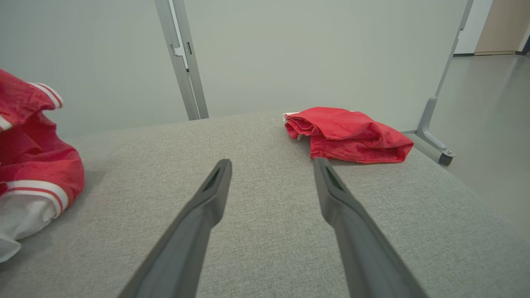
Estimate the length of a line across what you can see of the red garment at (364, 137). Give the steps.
Physical span ≈ 18.5 cm
Edges: (287, 129), (412, 142)
Span in pixels = √((412 - 287)² + (142 - 129)²) = 126 px
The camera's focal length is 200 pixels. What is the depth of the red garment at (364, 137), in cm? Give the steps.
Depth = focal length · physical span / span in pixels = 200 · 18.5 / 126 = 29.4 cm
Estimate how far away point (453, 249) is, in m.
0.192
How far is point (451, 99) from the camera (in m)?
1.632
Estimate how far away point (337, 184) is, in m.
0.090
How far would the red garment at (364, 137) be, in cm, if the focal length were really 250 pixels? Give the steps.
Depth = focal length · physical span / span in pixels = 250 · 18.5 / 126 = 36.7 cm
